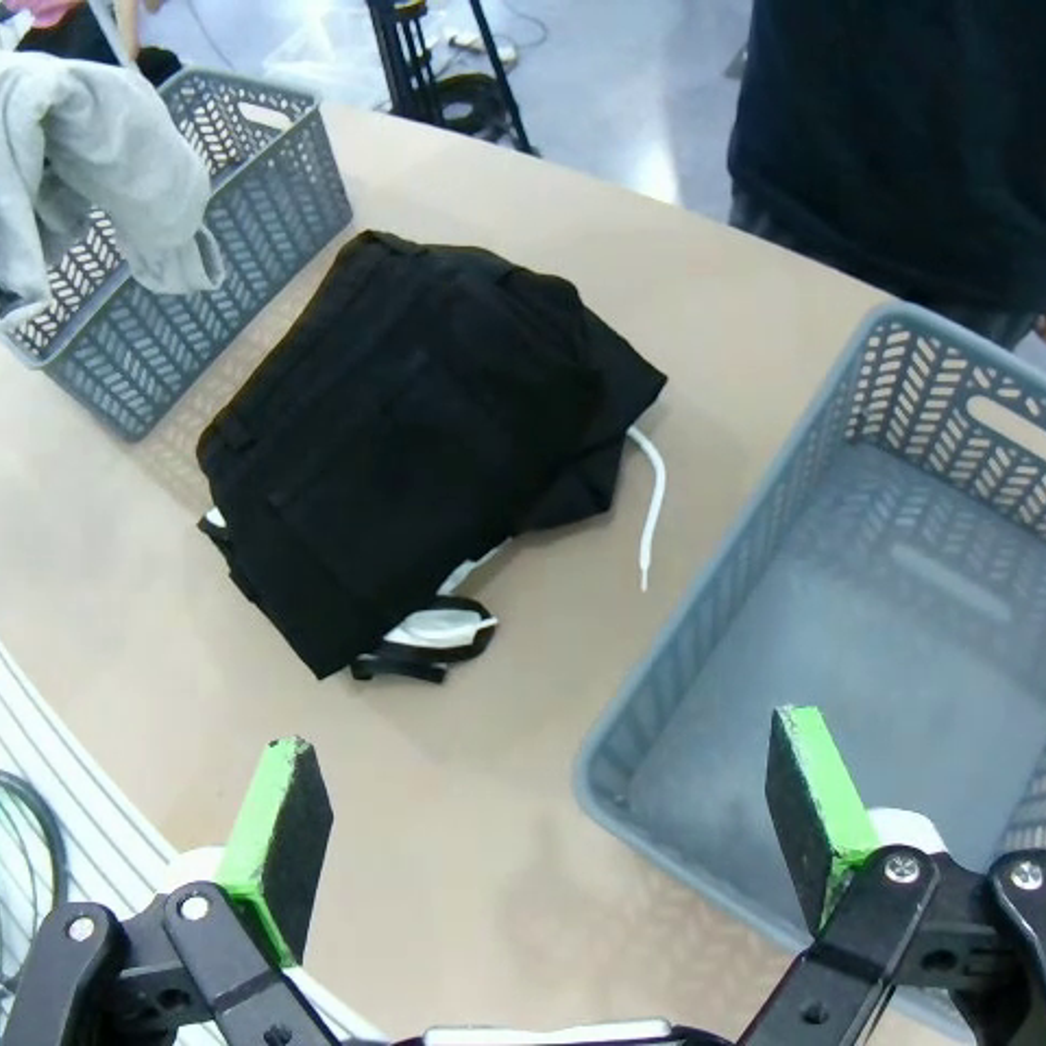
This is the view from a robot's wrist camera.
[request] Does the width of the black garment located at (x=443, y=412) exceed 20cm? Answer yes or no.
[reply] yes
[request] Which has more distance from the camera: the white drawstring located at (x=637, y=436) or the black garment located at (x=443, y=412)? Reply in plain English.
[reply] The farther one is the white drawstring.
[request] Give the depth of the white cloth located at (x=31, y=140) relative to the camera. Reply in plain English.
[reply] 24.9cm.
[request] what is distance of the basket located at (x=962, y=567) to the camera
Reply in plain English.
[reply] 44.9cm from the camera.
